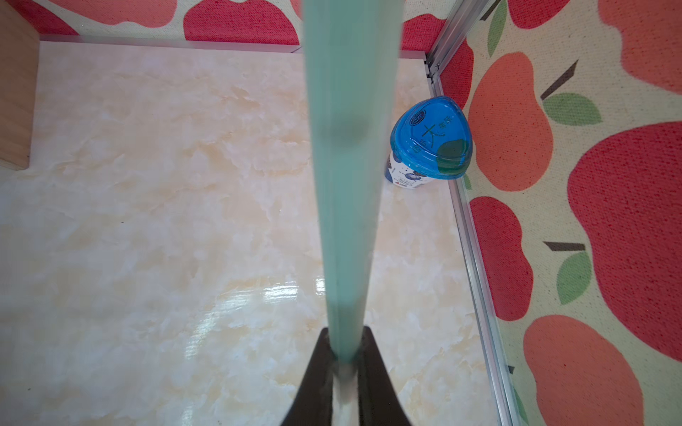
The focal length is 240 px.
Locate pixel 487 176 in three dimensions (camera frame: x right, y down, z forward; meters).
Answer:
(0.238, -0.043, 0.392)

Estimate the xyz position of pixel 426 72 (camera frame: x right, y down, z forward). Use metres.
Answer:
(0.161, -0.238, 0.458)

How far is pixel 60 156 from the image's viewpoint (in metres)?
0.305

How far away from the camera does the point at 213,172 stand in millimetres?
331

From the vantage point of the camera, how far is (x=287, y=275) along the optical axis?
1.030 ft

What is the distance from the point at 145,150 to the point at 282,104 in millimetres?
197

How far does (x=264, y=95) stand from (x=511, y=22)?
368 mm

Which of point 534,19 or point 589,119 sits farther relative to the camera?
point 534,19

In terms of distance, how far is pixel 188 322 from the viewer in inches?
11.15

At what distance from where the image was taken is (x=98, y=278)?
11.01 inches

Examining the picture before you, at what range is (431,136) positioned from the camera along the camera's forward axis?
11.28 inches

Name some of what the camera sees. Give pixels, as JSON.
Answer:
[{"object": "upright mint-handled pale-bladed spatula", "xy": [348, 185]}]

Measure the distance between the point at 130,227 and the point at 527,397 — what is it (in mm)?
585

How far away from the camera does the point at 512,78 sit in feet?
1.109

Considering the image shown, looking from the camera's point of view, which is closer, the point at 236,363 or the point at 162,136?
the point at 236,363

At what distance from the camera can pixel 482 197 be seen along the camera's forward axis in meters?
0.405

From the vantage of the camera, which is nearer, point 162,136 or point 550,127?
point 550,127

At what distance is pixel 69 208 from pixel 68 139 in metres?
0.088
